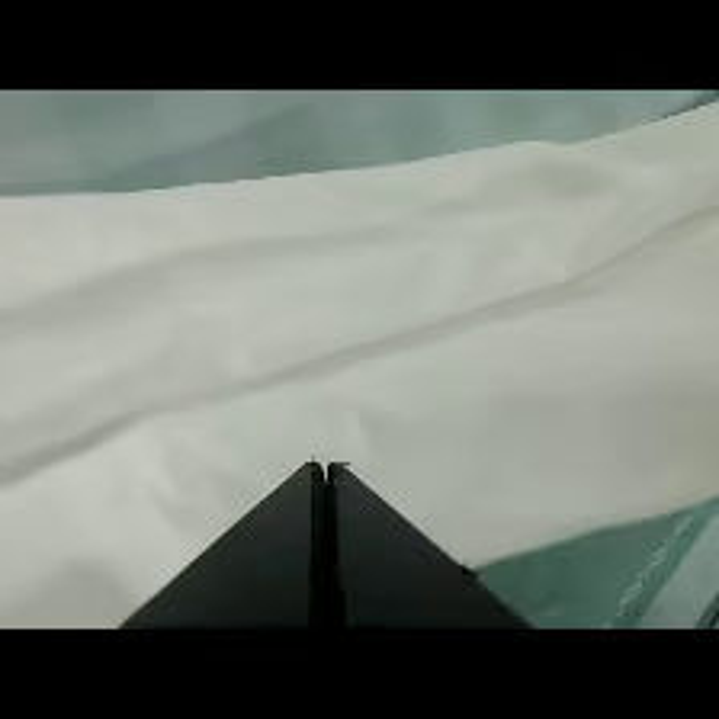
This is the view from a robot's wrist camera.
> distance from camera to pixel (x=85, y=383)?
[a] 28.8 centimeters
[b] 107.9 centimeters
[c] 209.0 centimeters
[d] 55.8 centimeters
a
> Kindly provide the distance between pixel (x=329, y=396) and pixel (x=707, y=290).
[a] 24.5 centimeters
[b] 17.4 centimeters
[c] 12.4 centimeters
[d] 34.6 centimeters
d
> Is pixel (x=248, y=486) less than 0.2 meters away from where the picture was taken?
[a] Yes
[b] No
b
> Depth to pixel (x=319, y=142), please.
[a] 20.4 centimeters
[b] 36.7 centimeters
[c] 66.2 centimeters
b
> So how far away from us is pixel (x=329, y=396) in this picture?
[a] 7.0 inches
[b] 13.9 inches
b
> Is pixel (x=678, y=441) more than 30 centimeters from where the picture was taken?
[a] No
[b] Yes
b
